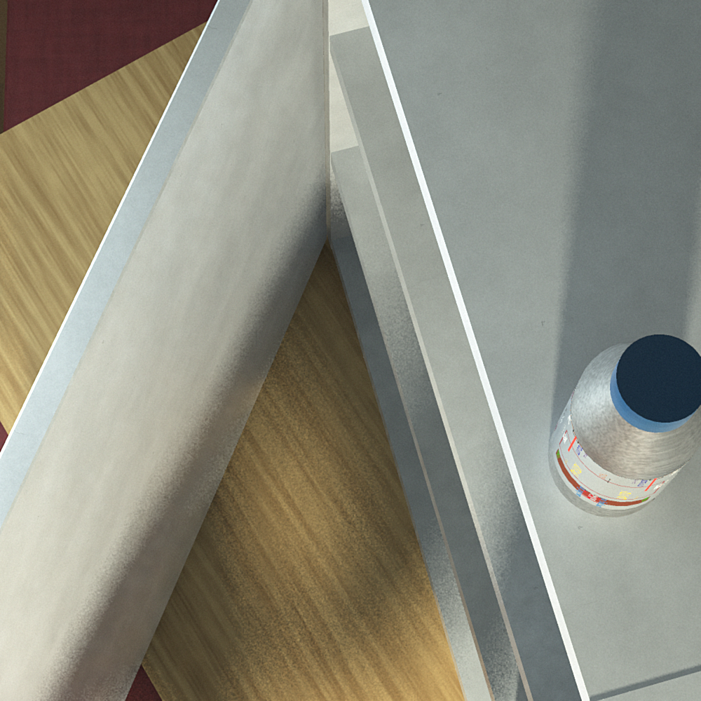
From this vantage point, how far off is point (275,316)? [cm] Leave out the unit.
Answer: 106.7
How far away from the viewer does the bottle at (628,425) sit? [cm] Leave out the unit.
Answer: 54.3
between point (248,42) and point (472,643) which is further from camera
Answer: point (472,643)
